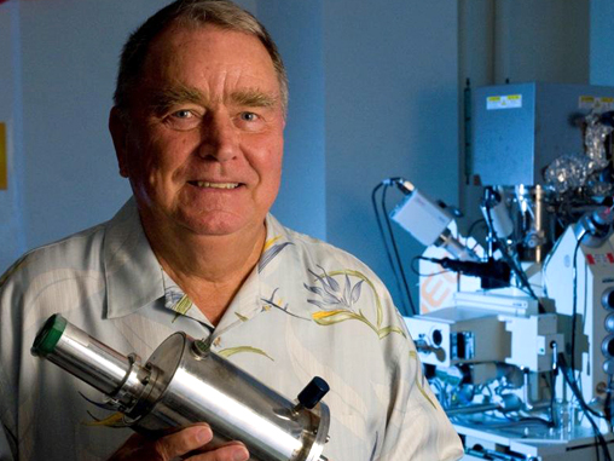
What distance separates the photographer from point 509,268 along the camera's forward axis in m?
2.83

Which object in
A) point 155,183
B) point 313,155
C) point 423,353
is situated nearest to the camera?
point 155,183

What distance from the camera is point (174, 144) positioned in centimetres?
119

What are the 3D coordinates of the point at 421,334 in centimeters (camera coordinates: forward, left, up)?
(274, -32, -29)

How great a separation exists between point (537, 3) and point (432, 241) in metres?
1.29

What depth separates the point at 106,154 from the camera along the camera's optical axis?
121 inches

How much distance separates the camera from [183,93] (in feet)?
3.89

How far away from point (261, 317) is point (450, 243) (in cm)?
173

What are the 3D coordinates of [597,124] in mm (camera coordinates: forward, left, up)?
(2945, -875, 320)

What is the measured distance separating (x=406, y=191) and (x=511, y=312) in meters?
0.51

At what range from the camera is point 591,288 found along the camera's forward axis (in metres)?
2.66

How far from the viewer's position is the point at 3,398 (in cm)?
118

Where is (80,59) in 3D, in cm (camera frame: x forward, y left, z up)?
(302, 69, 52)

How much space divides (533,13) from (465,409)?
1.63 metres

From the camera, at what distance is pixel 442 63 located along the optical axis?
11.3ft

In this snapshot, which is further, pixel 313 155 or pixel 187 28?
pixel 313 155

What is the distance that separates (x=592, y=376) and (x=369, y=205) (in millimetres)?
982

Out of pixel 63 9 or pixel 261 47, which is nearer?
pixel 261 47

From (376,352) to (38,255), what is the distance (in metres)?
0.45

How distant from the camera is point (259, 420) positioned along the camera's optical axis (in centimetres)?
104

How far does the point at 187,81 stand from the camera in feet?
3.91

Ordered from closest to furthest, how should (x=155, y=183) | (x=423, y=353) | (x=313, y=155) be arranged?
(x=155, y=183) → (x=423, y=353) → (x=313, y=155)

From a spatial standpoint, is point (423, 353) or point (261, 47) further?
point (423, 353)
